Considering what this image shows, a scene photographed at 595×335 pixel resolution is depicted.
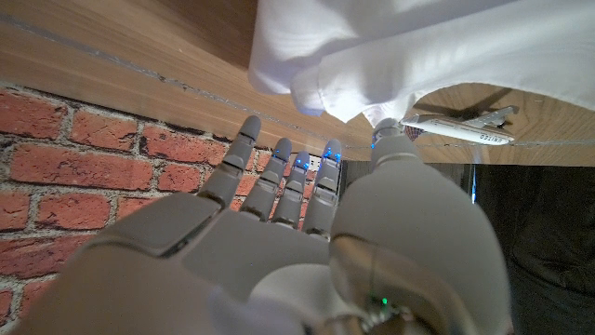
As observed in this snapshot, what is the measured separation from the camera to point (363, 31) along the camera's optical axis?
4.53 inches

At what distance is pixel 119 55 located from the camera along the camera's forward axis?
0.183 m

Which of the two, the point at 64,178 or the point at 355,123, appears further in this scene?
the point at 64,178

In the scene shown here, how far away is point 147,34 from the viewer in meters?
0.148

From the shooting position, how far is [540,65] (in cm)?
12.3

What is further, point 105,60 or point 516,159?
point 516,159

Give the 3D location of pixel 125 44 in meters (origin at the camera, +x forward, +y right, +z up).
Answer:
(0.163, -0.139, 0.095)

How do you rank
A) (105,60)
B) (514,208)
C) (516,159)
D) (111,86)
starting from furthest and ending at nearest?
(514,208)
(516,159)
(111,86)
(105,60)

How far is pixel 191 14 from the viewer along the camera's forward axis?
0.406 ft

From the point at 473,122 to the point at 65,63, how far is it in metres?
0.413

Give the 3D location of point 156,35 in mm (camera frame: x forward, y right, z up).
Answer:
(148, -103, 91)

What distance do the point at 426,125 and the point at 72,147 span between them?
53.8cm

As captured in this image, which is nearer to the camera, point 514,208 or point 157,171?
point 157,171

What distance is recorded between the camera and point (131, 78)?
23.1 cm

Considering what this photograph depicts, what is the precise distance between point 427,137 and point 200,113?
36.3 centimetres

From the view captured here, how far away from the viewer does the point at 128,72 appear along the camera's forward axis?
0.703 ft

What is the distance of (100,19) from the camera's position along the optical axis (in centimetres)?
13.7

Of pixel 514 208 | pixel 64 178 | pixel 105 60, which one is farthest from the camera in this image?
pixel 514 208

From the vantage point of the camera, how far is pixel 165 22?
5.23 inches

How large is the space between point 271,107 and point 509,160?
0.476 m

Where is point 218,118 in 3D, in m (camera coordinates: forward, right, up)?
(0.364, -0.146, 0.091)

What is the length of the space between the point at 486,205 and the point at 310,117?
1.587m

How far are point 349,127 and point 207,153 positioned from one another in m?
0.371
